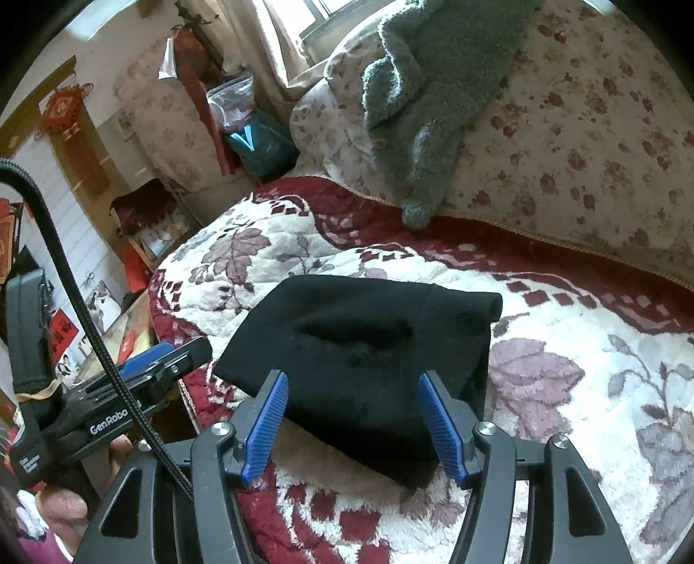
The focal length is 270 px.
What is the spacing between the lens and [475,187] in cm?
36.5

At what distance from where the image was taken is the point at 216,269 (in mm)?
464

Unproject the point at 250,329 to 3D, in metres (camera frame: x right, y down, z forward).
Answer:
(-0.104, 0.024, 0.267)

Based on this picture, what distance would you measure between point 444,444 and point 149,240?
1512 millimetres

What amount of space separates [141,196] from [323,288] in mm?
1398

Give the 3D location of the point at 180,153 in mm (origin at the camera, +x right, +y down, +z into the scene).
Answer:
(-932, -846, 1076)

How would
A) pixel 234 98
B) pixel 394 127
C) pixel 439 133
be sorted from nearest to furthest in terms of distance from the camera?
pixel 439 133 → pixel 394 127 → pixel 234 98

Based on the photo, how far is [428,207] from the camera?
0.413m

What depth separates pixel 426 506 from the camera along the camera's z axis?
5.40 inches

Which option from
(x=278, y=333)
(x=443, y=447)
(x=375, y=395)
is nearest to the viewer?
(x=443, y=447)

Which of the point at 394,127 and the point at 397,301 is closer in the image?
the point at 397,301

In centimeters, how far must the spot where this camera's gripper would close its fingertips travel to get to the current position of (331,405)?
4.9

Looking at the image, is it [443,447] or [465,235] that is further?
[465,235]

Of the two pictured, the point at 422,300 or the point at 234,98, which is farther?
the point at 234,98

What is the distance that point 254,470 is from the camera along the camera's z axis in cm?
6.8

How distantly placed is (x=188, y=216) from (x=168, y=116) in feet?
2.023

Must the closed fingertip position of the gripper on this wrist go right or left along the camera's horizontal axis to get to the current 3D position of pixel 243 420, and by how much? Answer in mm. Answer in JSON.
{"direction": "left", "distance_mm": 38}

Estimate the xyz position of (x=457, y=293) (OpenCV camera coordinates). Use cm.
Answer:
(7.6, -0.9, 17.8)

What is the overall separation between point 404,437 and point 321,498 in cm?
10.3

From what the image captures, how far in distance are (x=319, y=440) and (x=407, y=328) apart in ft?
0.405

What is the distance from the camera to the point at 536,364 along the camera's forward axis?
180 millimetres

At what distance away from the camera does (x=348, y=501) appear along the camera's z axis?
163 mm

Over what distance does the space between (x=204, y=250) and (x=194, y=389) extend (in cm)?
30.7

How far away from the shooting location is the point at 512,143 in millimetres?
293

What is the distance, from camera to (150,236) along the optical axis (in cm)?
106.4

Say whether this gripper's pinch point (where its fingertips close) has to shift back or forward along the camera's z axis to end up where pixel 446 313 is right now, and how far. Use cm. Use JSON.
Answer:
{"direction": "forward", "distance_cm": 4.3}

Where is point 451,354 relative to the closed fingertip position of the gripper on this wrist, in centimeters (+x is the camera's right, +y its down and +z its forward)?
(6.3, -0.7, 2.8)
